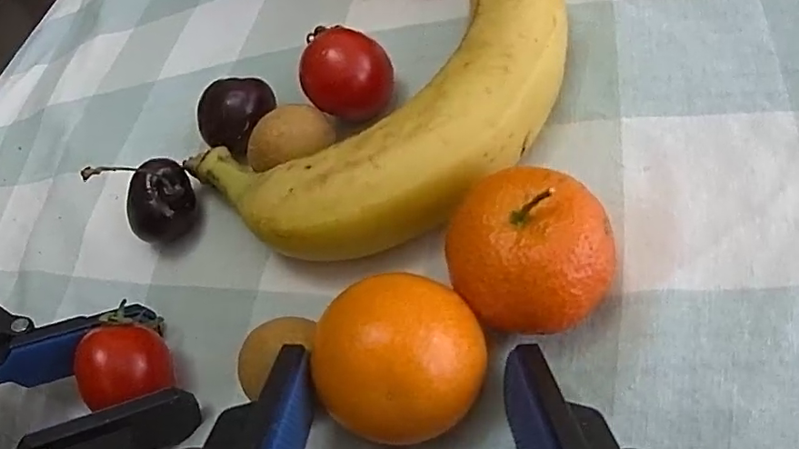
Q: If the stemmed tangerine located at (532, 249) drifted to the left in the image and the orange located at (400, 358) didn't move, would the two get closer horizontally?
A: yes
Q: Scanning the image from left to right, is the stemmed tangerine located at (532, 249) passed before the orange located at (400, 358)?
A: no
